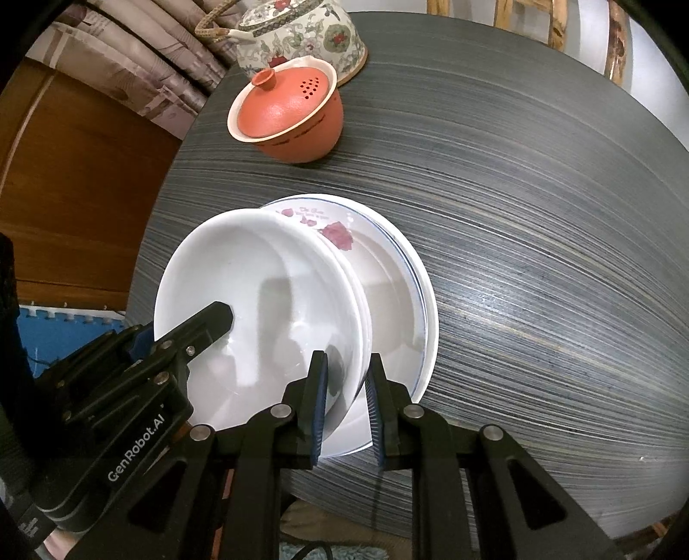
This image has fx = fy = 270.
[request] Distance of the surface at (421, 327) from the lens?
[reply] 13.6 centimeters
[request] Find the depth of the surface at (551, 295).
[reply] 14.3 centimeters
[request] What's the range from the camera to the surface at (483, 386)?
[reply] 15.2 centimeters
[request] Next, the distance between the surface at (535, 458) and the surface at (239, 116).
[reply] 33.3 centimeters
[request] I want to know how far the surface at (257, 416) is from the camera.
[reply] 7.2 centimeters
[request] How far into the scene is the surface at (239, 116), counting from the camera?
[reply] 14.9 centimeters
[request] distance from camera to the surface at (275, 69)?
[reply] 14.6 centimeters
